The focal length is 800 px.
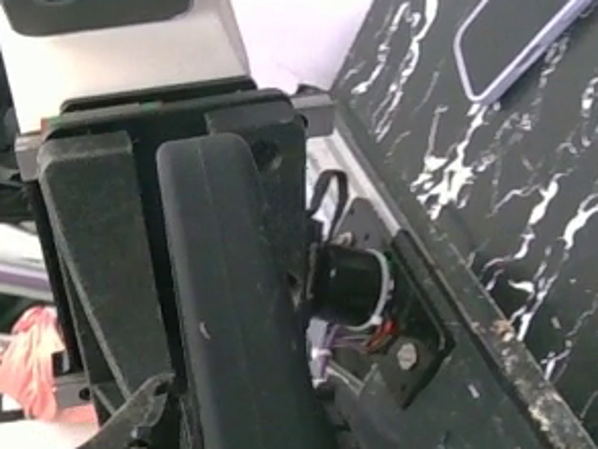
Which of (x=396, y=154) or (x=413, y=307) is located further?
(x=396, y=154)

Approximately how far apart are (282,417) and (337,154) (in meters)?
0.69

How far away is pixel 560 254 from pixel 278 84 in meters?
0.45

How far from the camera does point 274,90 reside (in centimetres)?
19.8

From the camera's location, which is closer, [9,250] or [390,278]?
[390,278]

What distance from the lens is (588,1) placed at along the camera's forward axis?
50.7cm

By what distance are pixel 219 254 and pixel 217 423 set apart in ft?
0.08

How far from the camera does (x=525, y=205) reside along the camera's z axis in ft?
1.70

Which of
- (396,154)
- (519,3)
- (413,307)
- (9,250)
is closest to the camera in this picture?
(519,3)

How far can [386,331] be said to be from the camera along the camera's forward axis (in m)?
0.62

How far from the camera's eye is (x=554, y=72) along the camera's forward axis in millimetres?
526

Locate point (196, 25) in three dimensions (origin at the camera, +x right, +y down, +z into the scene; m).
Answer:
(-0.025, -0.048, 0.196)

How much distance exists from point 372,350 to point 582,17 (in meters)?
0.28

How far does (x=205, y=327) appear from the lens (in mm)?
98

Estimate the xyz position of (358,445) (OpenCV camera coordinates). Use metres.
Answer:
(0.008, 0.029, 0.104)

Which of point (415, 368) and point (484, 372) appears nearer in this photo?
point (484, 372)

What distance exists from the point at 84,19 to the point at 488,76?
430mm

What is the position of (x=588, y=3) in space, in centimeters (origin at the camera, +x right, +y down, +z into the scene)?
(17.7, -13.5, 50.8)

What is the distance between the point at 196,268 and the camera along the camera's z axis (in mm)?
104

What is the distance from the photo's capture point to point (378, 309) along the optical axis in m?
0.62

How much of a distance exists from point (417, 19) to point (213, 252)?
0.62 metres

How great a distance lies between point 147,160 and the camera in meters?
0.19

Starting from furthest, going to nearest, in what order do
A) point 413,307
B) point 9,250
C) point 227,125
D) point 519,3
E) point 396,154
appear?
point 9,250, point 396,154, point 413,307, point 519,3, point 227,125
